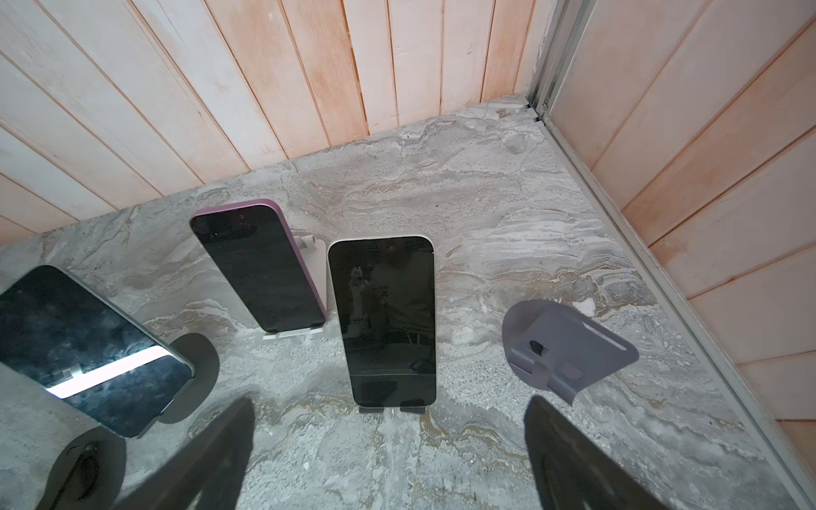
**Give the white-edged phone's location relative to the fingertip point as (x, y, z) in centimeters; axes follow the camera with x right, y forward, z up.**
(-0.2, 11.1, 0.2)

